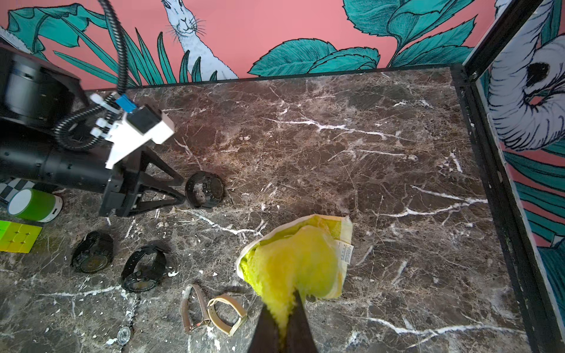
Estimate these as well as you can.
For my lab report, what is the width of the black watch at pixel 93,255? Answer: 0.078 meters
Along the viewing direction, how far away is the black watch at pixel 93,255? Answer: 0.371 meters
